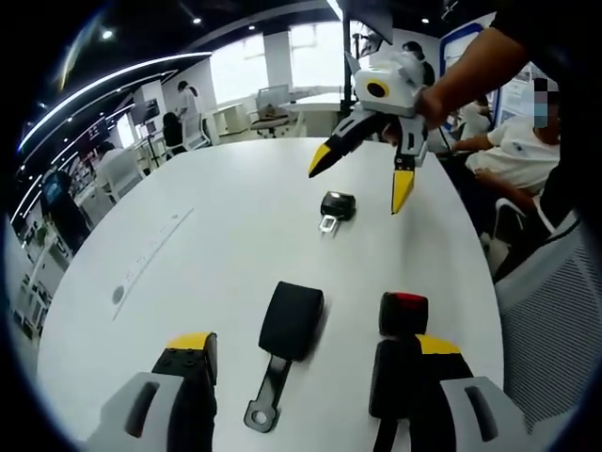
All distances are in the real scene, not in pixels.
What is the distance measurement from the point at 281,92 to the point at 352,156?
2546 mm

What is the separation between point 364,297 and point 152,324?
0.290 m

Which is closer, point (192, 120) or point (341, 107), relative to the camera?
point (341, 107)

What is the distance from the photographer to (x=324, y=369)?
165 mm

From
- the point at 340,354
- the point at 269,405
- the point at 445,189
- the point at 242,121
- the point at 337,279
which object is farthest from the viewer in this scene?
the point at 242,121

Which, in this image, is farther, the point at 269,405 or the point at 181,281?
the point at 181,281

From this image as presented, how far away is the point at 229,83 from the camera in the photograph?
10.785ft

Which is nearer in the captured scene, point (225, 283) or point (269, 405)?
point (269, 405)

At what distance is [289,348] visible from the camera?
0.164 m

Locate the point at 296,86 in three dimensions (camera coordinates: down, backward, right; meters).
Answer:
(-3.249, -3.189, -0.264)

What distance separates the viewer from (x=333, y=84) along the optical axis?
2997 millimetres

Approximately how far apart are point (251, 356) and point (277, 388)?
4.5cm

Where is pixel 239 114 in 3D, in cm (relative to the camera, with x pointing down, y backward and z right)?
(-255.4, -318.7, -139.6)

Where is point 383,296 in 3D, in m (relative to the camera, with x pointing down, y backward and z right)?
(0.056, -0.193, 0.077)

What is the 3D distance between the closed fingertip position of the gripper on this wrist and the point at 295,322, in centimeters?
6.4

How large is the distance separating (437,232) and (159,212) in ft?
2.009

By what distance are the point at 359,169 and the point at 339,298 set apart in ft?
1.083

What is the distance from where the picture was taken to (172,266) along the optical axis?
0.272 metres

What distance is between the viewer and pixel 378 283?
0.228 m

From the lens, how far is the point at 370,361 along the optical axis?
16.6 cm

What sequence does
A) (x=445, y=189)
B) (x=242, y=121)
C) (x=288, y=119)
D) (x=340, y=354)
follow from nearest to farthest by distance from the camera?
(x=340, y=354) → (x=445, y=189) → (x=288, y=119) → (x=242, y=121)

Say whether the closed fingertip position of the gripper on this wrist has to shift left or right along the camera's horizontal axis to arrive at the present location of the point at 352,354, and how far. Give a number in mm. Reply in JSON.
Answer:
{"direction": "right", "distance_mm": 39}

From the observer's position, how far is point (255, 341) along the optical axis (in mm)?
189

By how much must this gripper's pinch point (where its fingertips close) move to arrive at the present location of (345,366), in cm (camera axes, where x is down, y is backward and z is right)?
(6.3, -4.9, 3.2)

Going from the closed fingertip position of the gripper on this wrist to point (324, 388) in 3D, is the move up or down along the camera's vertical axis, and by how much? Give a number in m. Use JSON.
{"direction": "down", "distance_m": 0.079}

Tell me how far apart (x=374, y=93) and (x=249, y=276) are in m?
0.280

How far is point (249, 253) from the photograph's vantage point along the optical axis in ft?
0.914
